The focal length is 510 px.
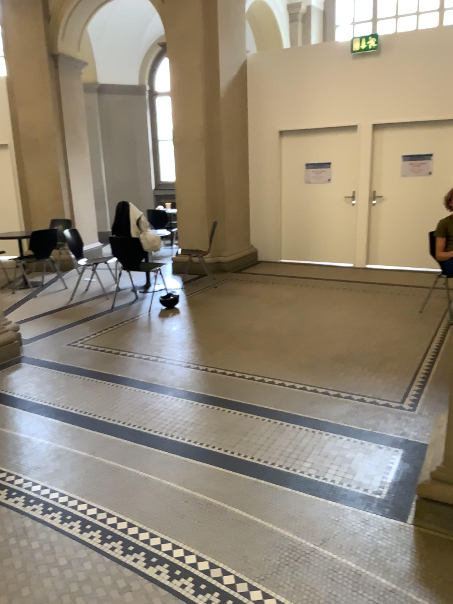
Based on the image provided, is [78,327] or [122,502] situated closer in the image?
[122,502]

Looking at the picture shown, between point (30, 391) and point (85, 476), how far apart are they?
1.27m

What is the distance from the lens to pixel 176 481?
2504 millimetres

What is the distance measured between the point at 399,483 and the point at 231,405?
120 cm

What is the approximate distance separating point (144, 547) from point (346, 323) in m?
3.24

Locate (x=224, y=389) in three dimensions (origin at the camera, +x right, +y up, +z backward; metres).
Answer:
(-0.02, -0.63, -3.56)

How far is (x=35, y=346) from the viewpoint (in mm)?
4480

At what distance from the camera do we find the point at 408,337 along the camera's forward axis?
4359 mm

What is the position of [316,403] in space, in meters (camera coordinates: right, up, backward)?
(0.58, -0.67, -3.30)

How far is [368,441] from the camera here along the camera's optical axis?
2.81 m

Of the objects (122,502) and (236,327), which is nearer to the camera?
(122,502)

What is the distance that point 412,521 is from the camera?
2143mm

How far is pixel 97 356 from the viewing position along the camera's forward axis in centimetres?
423

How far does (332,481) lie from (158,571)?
3.09 feet

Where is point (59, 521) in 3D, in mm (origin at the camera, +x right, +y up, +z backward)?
(-747, -980, -2250)

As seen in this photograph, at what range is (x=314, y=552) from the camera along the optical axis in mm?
2025

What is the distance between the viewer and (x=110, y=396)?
349 cm

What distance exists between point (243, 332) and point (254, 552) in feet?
9.14

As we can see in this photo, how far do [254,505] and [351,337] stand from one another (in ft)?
8.00

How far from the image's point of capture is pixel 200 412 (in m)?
3.22
